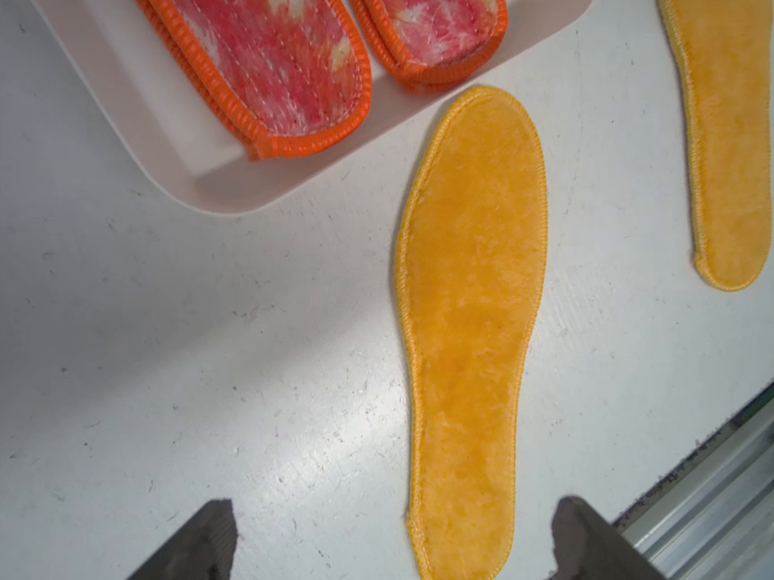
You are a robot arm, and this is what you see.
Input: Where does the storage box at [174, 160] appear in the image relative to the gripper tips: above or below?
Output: above
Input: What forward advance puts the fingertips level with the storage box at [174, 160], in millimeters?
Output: 97 millimeters
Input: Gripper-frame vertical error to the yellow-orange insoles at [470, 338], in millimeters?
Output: 21 millimeters down
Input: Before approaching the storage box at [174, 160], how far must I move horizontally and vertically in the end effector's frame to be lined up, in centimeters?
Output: 7.9 centimeters left, 6.1 centimeters up
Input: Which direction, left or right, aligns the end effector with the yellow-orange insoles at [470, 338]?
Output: right
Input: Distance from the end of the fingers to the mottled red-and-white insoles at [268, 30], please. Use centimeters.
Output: 14.8 centimeters
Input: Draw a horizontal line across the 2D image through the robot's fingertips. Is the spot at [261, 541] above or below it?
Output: below
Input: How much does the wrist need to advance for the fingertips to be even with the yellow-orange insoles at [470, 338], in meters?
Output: 0.099 meters
